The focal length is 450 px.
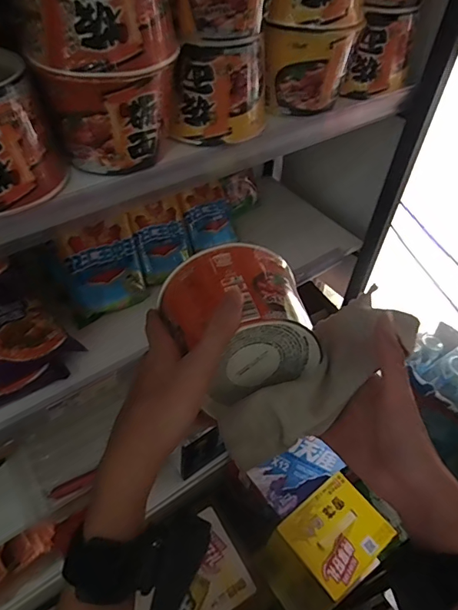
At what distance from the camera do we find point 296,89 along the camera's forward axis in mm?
574

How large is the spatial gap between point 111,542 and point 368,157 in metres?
0.75

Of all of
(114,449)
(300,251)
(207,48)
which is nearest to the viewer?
(114,449)

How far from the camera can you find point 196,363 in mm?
328

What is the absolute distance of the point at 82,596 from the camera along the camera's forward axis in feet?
0.91

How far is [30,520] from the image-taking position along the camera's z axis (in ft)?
2.46

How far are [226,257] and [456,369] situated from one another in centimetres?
96.1

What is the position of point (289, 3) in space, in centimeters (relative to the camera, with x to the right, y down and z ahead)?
(6.8, -34.0, 50.8)

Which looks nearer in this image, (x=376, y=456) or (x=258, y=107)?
(x=376, y=456)

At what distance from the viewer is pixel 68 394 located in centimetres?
64.0

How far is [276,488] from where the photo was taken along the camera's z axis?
3.600 ft

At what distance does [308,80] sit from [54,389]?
0.54 meters

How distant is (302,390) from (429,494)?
0.395 feet

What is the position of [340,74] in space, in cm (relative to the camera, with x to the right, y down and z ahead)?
(14.3, -29.4, 57.4)

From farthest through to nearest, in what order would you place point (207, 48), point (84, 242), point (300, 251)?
point (300, 251), point (84, 242), point (207, 48)

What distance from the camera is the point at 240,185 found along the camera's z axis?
91.2 centimetres

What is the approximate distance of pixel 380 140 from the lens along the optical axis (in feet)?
2.59

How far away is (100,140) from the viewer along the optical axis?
45.1 centimetres

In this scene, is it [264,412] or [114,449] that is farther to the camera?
[264,412]

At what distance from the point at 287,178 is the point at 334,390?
0.78m

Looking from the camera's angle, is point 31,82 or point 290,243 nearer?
point 31,82

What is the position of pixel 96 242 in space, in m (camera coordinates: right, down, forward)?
(-0.199, -0.094, 0.677)

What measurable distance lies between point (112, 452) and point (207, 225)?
55.9 centimetres
